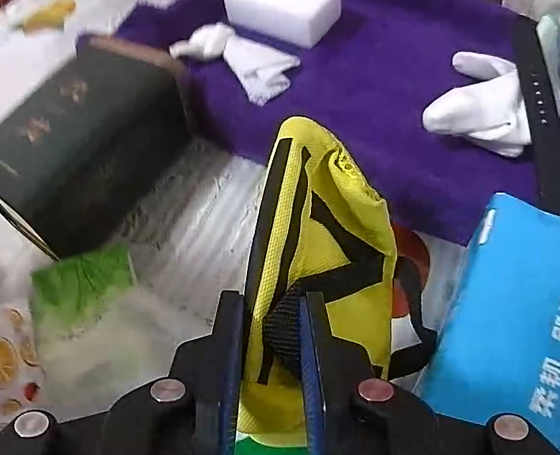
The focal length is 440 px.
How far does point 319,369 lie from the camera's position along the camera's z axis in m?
0.088

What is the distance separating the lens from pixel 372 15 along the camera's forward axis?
0.340 m

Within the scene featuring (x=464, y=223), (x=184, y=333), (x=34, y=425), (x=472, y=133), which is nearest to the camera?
(x=34, y=425)

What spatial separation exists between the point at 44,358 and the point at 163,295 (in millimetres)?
70

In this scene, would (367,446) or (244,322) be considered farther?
(244,322)

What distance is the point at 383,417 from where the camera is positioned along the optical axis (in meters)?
0.072

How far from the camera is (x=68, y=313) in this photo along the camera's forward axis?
19.2cm

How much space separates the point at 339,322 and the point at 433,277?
0.093 meters

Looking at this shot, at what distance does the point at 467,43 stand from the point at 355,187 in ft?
0.807

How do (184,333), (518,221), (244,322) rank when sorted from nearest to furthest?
(244,322) < (518,221) < (184,333)

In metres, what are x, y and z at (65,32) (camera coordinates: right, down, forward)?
(-0.209, -0.186, 0.364)

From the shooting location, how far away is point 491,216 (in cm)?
17.1

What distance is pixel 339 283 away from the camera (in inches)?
5.74

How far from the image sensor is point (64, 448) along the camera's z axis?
6.6cm

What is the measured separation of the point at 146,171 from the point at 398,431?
0.688 feet

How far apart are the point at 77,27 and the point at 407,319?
0.385m

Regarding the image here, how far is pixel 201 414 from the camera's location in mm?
75

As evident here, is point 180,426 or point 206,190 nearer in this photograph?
point 180,426

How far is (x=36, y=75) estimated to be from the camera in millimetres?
330

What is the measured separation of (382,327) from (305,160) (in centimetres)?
7.0

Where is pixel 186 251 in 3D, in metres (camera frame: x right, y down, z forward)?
(-0.050, 0.013, 0.233)

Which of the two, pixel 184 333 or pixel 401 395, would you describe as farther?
pixel 184 333

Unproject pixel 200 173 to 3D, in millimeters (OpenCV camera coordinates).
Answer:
(-47, -32, 260)
